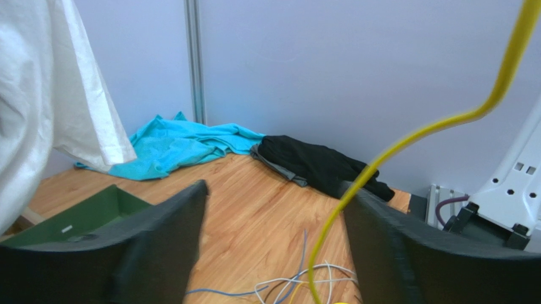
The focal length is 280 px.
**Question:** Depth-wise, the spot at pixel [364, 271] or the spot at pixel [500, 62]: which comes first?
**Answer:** the spot at pixel [364, 271]

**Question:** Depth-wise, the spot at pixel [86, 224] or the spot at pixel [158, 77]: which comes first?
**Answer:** the spot at pixel [86, 224]

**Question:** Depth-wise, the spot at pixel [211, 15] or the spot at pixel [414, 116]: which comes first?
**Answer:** the spot at pixel [414, 116]

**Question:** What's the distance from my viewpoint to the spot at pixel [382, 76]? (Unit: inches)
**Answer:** 24 inches

